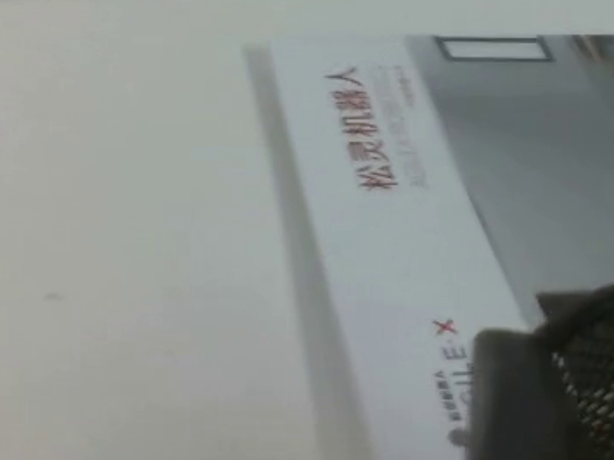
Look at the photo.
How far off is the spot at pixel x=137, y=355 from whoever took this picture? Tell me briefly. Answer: Looks like 265 mm.
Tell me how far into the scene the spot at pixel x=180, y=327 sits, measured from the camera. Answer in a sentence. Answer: It's 273 mm away.
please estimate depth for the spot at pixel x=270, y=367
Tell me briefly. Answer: 263 mm or so.
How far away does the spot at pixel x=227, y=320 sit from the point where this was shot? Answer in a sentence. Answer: I'd say 275 mm.
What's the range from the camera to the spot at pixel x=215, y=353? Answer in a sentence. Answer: It's roughly 266 mm from the lens.
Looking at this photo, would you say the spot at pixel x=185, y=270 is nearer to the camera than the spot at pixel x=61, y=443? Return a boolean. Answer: false
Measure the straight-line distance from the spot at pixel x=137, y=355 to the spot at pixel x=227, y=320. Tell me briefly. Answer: Roughly 25 mm in a straight line.
